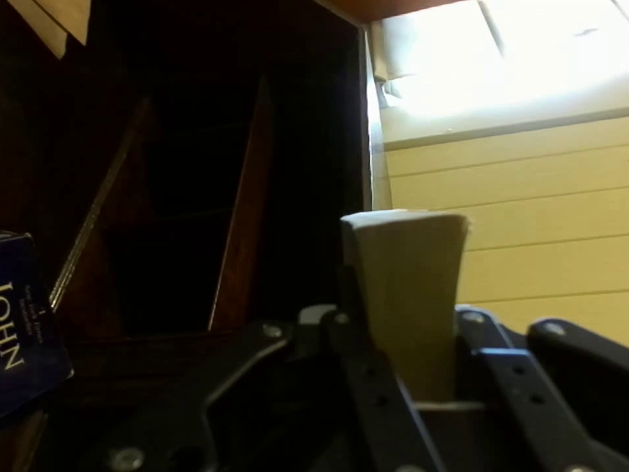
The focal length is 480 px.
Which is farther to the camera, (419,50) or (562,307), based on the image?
(419,50)

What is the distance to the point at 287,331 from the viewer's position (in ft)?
0.39

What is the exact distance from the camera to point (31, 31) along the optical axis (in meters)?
0.38

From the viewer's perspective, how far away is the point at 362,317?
5.13 inches

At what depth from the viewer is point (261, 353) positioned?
110 millimetres

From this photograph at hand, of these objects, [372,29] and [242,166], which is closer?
[242,166]

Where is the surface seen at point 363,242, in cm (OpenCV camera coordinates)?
(1.3, 0.2, 12.7)

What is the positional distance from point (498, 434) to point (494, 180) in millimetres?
722

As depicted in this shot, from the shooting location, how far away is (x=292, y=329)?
0.12m

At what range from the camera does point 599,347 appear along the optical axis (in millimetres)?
115

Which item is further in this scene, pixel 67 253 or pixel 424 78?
pixel 424 78

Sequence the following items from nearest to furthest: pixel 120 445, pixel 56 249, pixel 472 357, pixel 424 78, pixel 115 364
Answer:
1. pixel 120 445
2. pixel 472 357
3. pixel 115 364
4. pixel 56 249
5. pixel 424 78

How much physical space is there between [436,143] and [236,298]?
22.29 inches

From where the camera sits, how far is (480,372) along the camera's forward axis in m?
0.10

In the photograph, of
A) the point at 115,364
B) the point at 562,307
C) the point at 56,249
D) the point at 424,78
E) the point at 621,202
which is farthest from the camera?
the point at 424,78

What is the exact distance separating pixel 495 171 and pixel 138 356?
621mm

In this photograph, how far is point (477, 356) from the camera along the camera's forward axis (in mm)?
106

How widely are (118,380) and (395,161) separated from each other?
617 millimetres

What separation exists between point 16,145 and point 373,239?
1.120 ft

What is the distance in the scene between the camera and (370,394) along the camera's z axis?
9.0cm

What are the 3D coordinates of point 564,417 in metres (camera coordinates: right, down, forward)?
(0.043, 0.031, 0.084)

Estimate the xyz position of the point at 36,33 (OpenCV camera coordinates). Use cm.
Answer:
(-22.9, -16.6, 38.8)

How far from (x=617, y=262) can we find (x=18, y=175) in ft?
2.20
